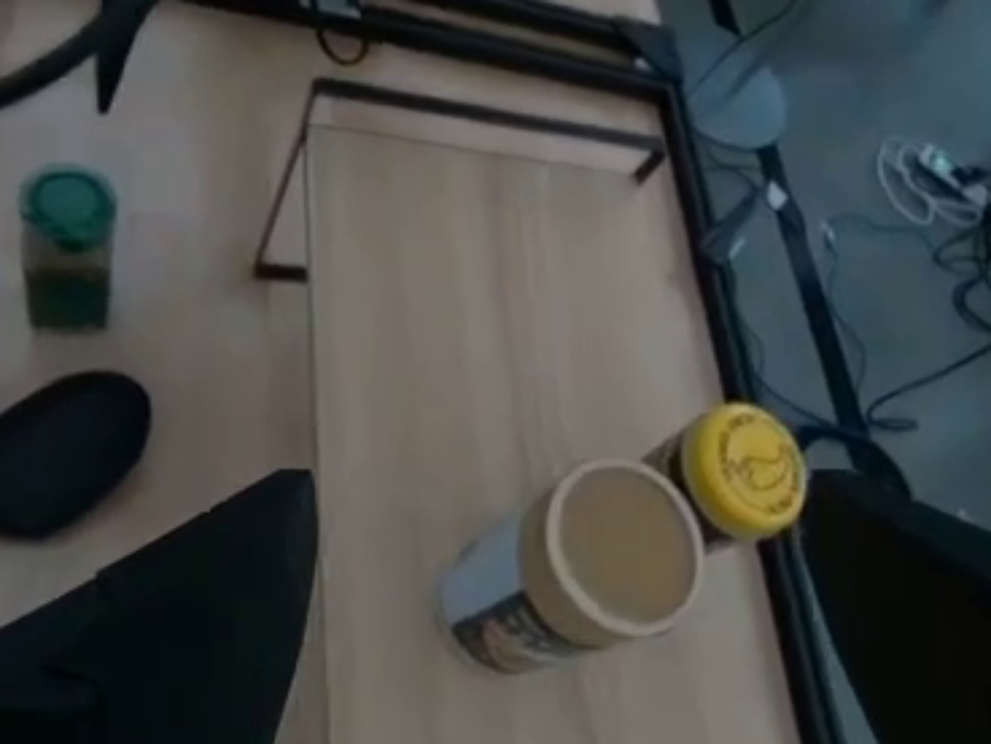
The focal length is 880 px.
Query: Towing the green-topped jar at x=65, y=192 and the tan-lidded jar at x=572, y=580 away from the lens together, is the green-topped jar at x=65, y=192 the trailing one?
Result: No.
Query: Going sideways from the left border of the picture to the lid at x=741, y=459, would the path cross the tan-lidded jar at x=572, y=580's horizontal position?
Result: Yes.
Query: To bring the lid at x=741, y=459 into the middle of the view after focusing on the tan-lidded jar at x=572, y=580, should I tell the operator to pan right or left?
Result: Right.
